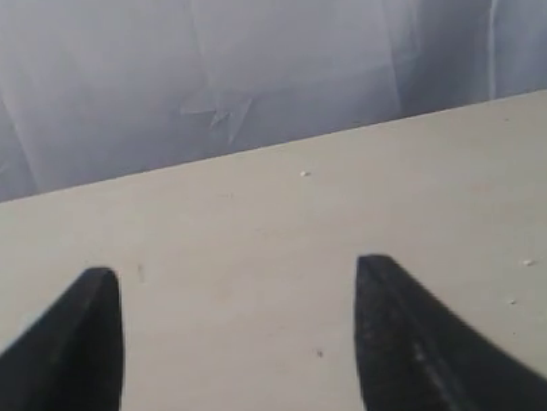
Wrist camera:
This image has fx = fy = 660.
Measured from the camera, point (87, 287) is 10.6 centimeters away.
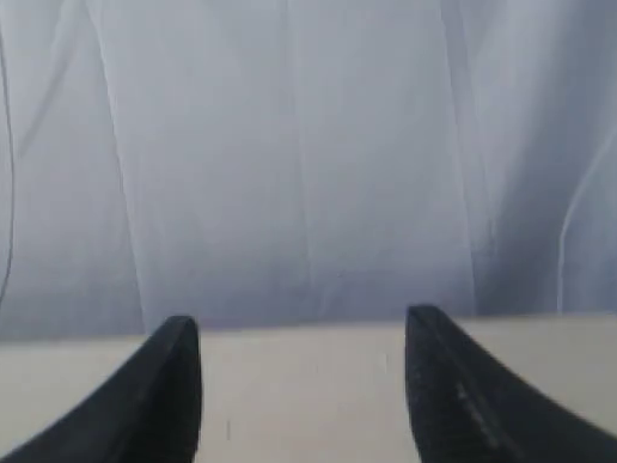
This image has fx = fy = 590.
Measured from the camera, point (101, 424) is 8.0 centimeters away.
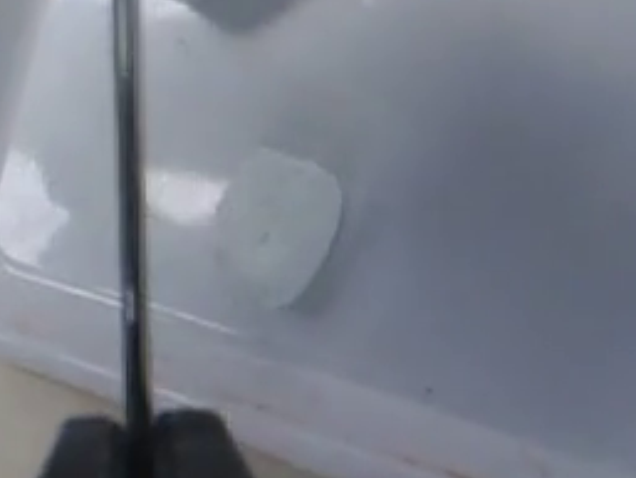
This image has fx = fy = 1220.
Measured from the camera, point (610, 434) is 22.2 centimeters away.
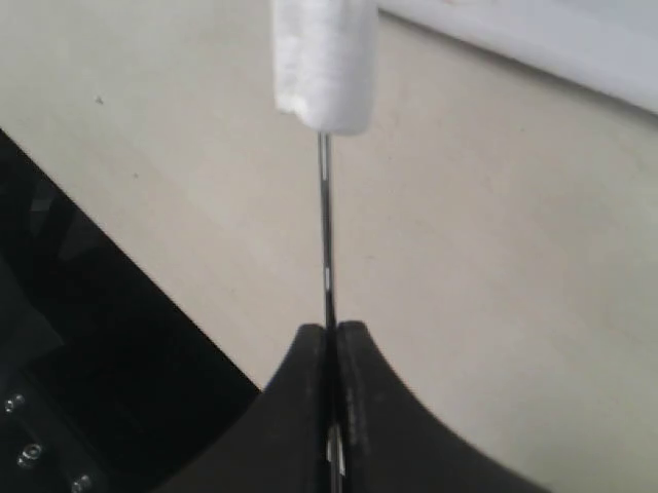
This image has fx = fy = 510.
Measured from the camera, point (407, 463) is 6.4 centimeters away.
